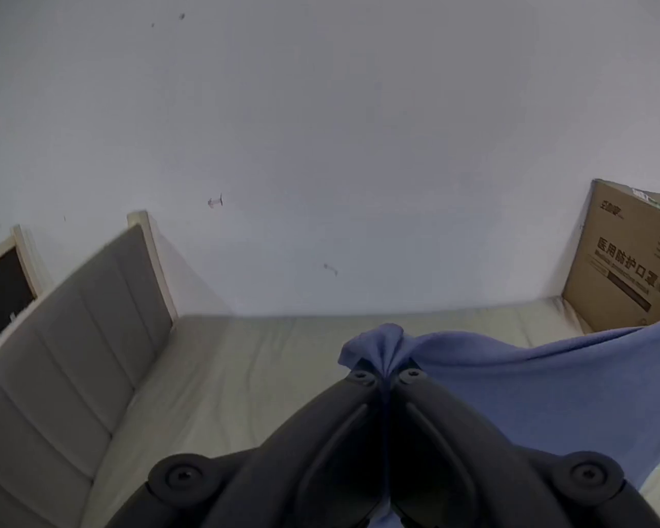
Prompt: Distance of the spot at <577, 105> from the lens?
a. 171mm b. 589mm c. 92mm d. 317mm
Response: b

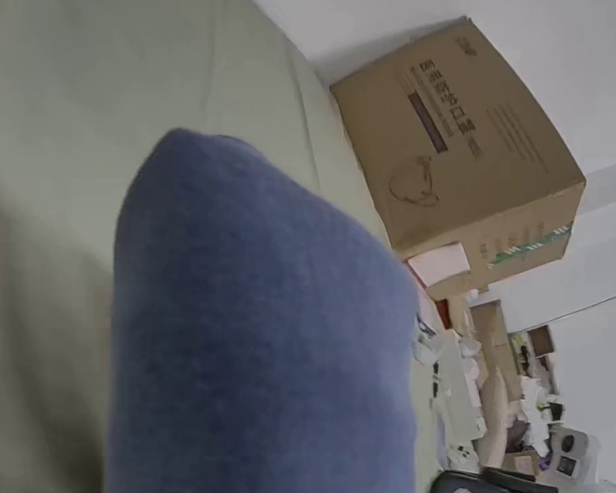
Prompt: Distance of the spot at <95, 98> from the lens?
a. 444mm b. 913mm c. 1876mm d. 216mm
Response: d

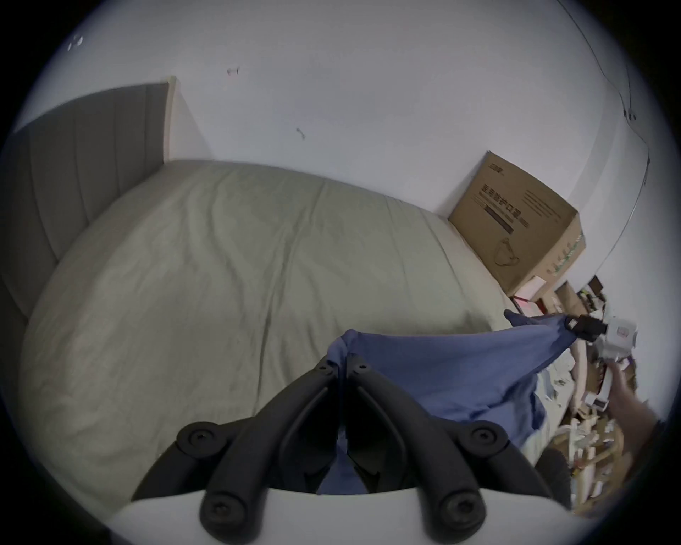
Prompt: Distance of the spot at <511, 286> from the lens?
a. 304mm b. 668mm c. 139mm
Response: b

